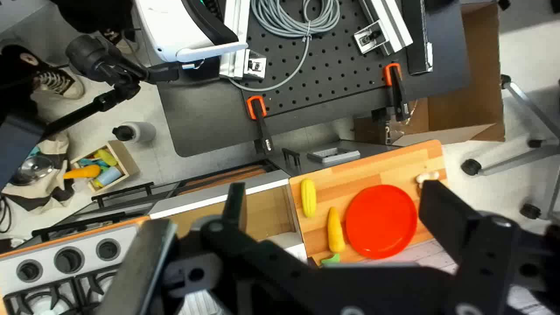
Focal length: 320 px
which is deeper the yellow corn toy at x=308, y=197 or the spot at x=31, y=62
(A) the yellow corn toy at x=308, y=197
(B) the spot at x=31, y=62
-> (B) the spot at x=31, y=62
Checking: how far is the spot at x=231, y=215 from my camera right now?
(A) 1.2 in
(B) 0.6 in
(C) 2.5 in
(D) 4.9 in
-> (D) 4.9 in
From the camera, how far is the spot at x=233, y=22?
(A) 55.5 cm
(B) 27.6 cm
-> (A) 55.5 cm
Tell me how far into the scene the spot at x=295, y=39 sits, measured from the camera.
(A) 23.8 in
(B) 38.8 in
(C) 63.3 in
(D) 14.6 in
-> (A) 23.8 in
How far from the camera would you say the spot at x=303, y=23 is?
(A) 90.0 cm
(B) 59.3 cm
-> (B) 59.3 cm
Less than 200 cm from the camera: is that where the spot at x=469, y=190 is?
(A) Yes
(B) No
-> (A) Yes
